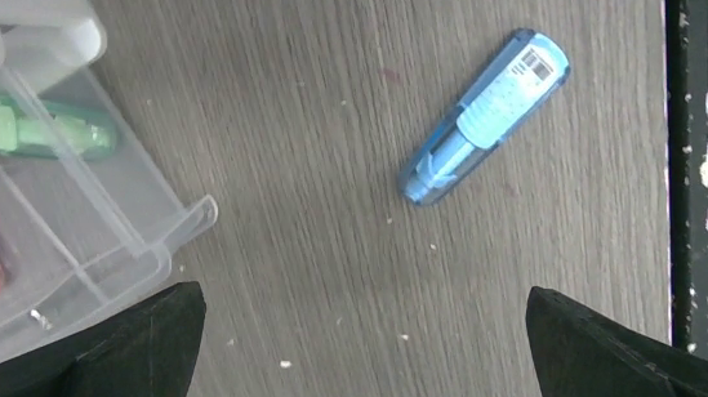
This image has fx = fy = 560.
**Estimate how far from the lens the blue pen is.
(A) 121 mm (B) 390 mm (C) 217 mm**
(C)

**Looking at the blue pen, how wide is it?
(A) 13 mm (B) 24 mm**
(B)

**How far does the blue pen extend at its longest?
(A) 20 mm (B) 10 mm (C) 41 mm (D) 84 mm**
(D)

